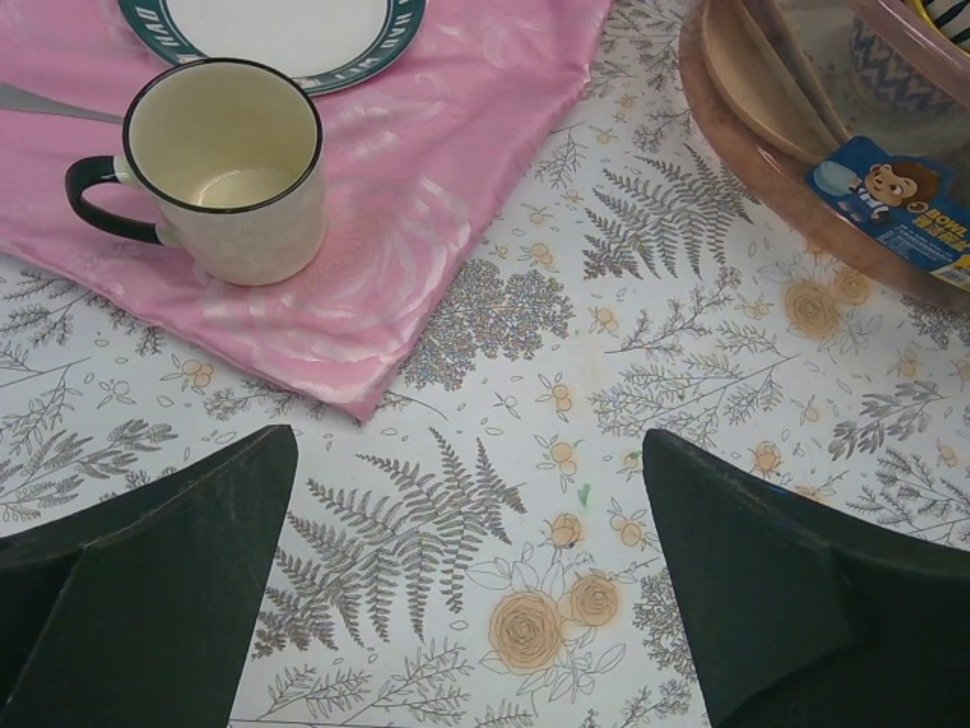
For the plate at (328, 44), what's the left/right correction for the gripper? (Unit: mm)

Left by 99 millimeters.

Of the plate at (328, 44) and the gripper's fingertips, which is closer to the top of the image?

The plate at (328, 44).

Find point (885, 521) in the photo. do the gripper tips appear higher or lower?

Higher.

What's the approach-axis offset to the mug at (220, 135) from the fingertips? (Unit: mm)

Around 221 millimeters.

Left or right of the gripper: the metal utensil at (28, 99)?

Left.

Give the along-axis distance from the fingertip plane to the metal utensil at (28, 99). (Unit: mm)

Around 273 millimeters.

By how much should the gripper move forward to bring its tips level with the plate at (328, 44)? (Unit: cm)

Around 34.2 centimeters.

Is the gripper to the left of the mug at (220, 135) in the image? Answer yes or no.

No.

